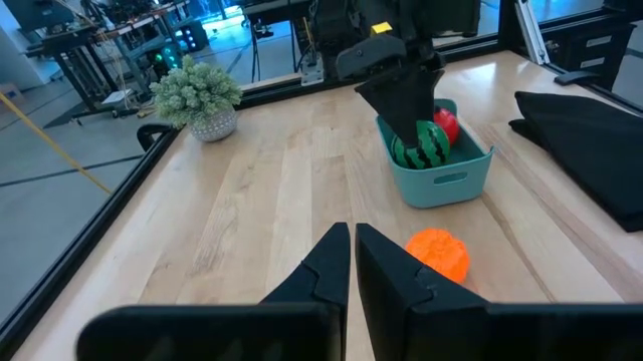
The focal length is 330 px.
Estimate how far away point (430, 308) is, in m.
0.056
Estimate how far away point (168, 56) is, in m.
4.650
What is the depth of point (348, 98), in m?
0.650
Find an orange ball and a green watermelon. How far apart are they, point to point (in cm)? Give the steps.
Orange ball: pixel (434, 246), depth ≈ 26.6 cm
Green watermelon: pixel (427, 155), depth ≈ 33.5 cm
Gap in the image plane ≈ 8.2 cm
Depth gap = 33.5 - 26.6 = 6.9 cm
Straight-line distance = √(gap in the image plane² + depth gap²) = √(8.2² + 6.9²) = 10.7 cm
